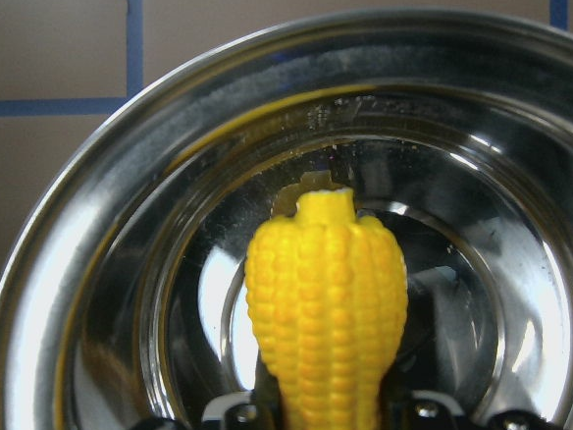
The point at 305,119 — depth?
(1) 0.12 meters (2) 0.18 meters
Answer:
2
Tell me the distance from the viewpoint to the point at 12,307.
(1) 0.03 meters (2) 0.08 meters (3) 0.05 meters (4) 0.15 meters
Answer:
4
From this vantage point, how far off is the point at 530,144?
(1) 0.18 meters (2) 0.31 meters
Answer:
1
What's the range from the camera to the point at 288,151?
(1) 0.92 meters (2) 0.43 meters (3) 0.20 meters
Answer:
3
How far off is the point at 308,376 from whoever took this picture?
(1) 0.13 meters (2) 0.06 meters
Answer:
1
Find the distance between the point at 12,307 and the point at 288,151.
(1) 0.12 meters (2) 0.37 meters (3) 0.25 meters (4) 0.17 meters
Answer:
1
Quick one: depth of the point at 296,259?
(1) 0.31 meters (2) 0.21 meters (3) 0.14 meters (4) 0.09 meters
Answer:
3
Is the point at 455,355 less than 0.1 meters away from where the picture was taken?
(1) Yes (2) No
Answer:
2
